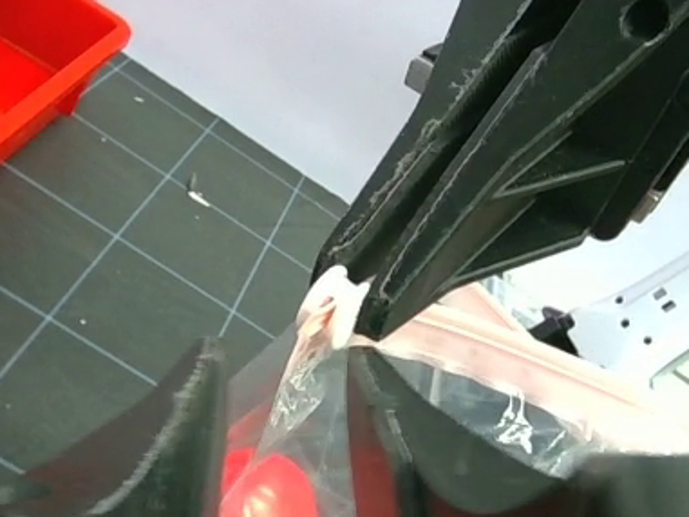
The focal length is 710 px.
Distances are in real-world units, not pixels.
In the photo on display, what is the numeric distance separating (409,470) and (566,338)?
469 millimetres

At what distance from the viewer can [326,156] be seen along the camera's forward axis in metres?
0.818

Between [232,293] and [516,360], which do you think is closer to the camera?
[516,360]

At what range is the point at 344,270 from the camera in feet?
0.495

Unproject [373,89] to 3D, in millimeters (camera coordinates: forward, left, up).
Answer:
(766, -30, 181)

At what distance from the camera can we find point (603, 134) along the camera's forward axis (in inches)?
6.76

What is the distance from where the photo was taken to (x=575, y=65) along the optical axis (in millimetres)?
142

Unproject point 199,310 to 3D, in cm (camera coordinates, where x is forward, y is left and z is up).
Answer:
(54.8, 11.3, -4.0)

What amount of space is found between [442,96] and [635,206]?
70 mm

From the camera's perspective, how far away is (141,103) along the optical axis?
68.4 cm

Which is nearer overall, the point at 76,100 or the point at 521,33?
the point at 521,33

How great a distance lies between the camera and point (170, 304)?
534 mm

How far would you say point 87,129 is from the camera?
61.3 cm

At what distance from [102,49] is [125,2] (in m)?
0.225

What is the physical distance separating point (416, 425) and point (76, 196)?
1.678 feet

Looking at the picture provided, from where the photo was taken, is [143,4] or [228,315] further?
[143,4]

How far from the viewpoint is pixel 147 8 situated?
0.757 m
